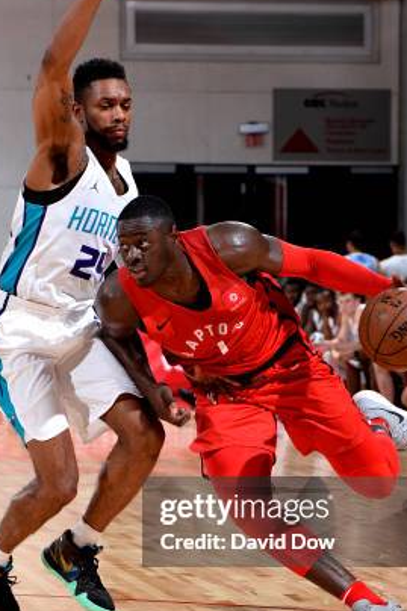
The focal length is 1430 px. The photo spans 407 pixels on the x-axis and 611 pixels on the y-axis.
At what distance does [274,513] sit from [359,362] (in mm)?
7811

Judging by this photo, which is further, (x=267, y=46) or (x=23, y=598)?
(x=267, y=46)

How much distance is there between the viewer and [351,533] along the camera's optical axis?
7.10m

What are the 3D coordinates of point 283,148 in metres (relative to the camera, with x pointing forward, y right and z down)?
(20.01, 1.12, -2.18)

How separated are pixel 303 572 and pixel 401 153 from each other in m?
15.9

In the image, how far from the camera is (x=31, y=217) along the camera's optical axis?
4.89 m

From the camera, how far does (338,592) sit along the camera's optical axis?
186 inches

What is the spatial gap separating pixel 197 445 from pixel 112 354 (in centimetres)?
44

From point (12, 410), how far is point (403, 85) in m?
15.9

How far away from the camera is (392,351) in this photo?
5.06m

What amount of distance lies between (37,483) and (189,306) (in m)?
0.85

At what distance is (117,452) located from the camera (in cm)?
503

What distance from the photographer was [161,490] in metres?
8.54

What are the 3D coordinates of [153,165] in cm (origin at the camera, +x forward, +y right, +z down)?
(1976, -69, -193)

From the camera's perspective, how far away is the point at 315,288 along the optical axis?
581 inches

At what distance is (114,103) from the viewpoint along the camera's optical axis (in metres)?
4.95

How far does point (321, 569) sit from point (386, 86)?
1598 centimetres

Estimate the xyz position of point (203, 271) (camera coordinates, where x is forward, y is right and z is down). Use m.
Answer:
(4.67, 0.00, -0.11)

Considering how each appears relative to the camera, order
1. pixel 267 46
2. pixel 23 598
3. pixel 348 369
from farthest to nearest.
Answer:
1. pixel 267 46
2. pixel 348 369
3. pixel 23 598

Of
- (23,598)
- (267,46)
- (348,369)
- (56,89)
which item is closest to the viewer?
(56,89)

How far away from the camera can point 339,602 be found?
544cm

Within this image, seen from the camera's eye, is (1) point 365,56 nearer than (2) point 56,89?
No

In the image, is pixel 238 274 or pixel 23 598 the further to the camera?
pixel 23 598
